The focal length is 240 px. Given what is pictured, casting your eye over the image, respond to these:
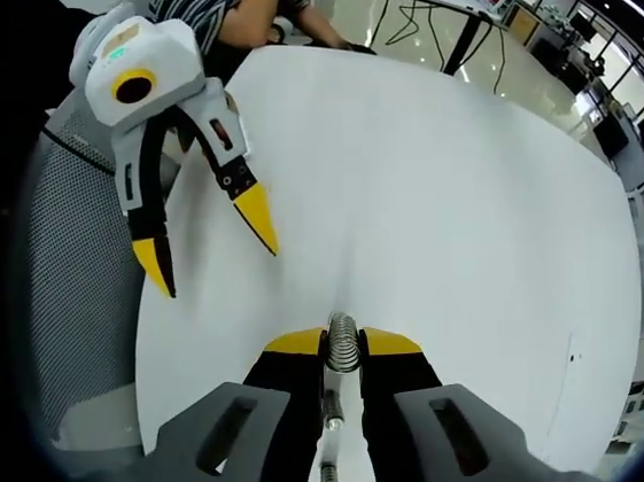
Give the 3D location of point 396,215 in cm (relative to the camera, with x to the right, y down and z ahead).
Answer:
(7.6, -2.6, 24.0)

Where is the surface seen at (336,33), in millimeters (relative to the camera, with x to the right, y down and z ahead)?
(39, -669, 576)

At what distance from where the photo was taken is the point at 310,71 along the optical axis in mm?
305

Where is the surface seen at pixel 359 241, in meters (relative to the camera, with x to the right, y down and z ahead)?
(0.036, 0.001, 0.231)

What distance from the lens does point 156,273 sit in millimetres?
144

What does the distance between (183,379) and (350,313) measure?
0.182 m

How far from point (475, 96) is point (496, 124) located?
0.067 metres

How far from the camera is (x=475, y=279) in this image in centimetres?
22.1

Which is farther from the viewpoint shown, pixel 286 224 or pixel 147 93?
pixel 286 224

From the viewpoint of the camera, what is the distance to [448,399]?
4.9 centimetres

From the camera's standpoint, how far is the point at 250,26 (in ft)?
0.967

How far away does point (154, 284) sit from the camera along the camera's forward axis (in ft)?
0.691

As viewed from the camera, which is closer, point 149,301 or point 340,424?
point 340,424

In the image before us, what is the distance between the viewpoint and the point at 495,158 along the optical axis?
0.887 feet

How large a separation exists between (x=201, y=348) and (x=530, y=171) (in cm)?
49.8

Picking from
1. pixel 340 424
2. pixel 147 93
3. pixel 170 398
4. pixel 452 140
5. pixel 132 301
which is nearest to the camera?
pixel 147 93

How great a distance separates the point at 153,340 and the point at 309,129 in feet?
0.978

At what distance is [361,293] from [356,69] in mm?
331

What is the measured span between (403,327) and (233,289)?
0.528ft

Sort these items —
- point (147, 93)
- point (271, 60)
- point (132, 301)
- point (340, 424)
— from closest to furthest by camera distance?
point (147, 93) → point (340, 424) → point (132, 301) → point (271, 60)

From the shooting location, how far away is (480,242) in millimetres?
234

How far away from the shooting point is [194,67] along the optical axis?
102 millimetres

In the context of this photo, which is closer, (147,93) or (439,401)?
(439,401)
